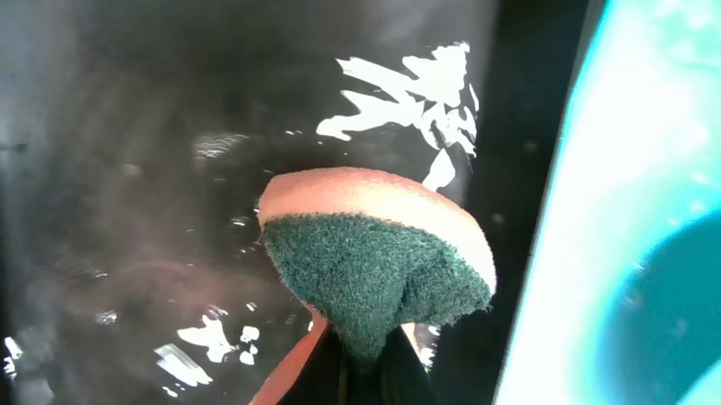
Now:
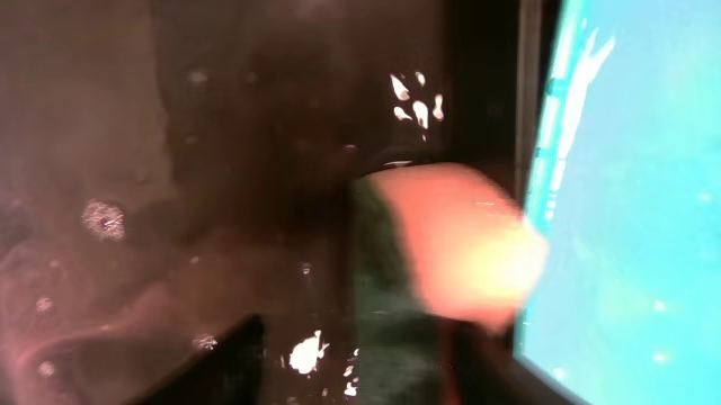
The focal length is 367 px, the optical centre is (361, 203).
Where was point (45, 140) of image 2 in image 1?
[123, 99]
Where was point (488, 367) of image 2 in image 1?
on the gripper
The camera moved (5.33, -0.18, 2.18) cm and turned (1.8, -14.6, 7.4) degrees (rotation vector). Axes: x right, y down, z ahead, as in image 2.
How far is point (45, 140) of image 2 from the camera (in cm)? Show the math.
Same point in image 1: (123, 99)
Lens distortion: small
Without the rotation = (123, 99) rotated by (-1.8, 14.6, -7.4) degrees = (231, 145)
Disparity in x = 231 - 45 = 186 px
Pixels from centre = 231 - 361 = -130 px
Depth = (focal length × move right - pixels from centre × move ahead) / disparity = (367 × 5.33 - (-130) × 2.18) / 186 = (1956.11 - (-283.4)) / 186 = 2239.51 / 186 = 12.0 cm
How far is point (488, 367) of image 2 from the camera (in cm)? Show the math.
Same point in image 1: it moves with the camera, so can't triangulate
Depth ≈ 7.3 cm
